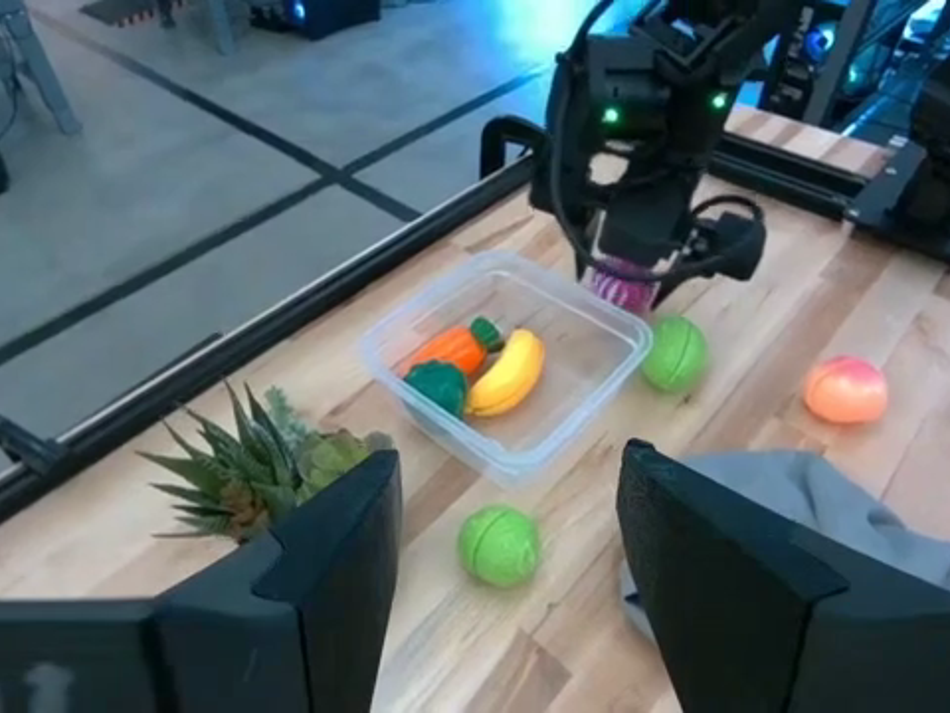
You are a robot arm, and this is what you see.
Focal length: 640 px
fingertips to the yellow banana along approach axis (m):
0.367
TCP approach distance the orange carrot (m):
0.386
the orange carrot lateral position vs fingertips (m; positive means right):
-0.010
